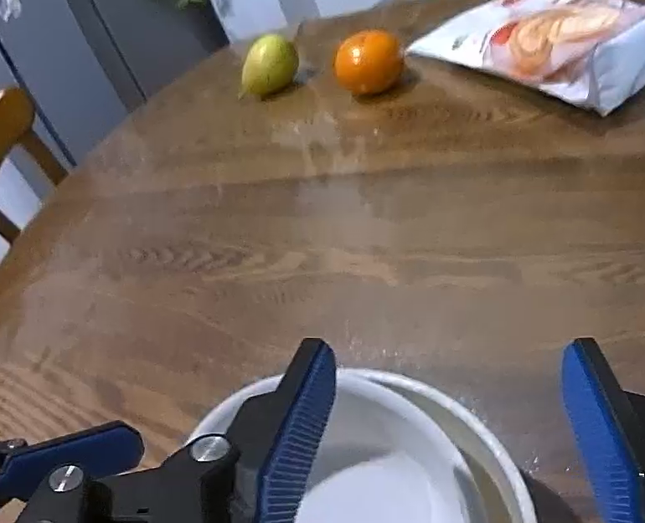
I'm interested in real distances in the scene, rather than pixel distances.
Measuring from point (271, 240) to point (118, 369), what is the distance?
0.459 ft

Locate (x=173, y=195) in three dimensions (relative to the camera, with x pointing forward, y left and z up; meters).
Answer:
(0.452, 0.136, 0.056)

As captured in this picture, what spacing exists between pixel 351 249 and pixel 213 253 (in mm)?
112

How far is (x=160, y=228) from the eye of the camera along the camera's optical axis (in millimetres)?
423

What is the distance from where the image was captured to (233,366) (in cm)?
29.1

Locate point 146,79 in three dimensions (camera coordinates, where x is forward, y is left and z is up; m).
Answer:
(1.270, 0.492, 0.464)

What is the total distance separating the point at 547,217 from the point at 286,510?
237mm

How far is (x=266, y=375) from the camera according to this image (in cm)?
27.7

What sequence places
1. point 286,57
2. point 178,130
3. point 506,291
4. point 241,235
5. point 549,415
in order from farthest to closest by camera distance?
1. point 178,130
2. point 286,57
3. point 241,235
4. point 506,291
5. point 549,415

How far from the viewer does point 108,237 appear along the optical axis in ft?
1.49

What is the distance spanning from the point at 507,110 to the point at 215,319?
0.813 ft

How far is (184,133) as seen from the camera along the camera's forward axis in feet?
1.75

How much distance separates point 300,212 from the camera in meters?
0.36

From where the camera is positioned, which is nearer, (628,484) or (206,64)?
(628,484)

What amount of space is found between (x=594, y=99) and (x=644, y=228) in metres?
0.10

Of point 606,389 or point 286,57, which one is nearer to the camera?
point 606,389

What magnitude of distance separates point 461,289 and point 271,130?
264 mm

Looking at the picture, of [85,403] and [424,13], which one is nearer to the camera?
[85,403]

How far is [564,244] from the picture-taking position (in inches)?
9.84

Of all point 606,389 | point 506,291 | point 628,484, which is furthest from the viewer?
point 506,291

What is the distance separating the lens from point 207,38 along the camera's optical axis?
4.635 feet

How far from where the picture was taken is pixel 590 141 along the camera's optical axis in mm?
289

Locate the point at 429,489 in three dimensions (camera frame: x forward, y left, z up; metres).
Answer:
(0.178, -0.036, -0.086)
